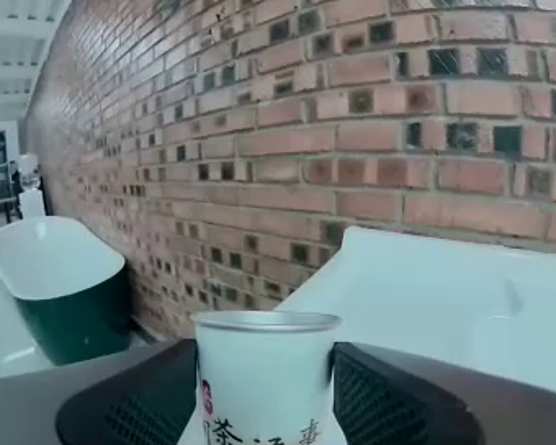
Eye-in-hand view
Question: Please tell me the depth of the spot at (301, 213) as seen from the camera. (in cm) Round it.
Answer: 52

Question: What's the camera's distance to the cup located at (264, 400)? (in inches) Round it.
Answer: 3

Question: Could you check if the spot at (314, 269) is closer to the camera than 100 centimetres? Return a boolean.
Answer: True

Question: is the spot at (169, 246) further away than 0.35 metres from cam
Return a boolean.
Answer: True

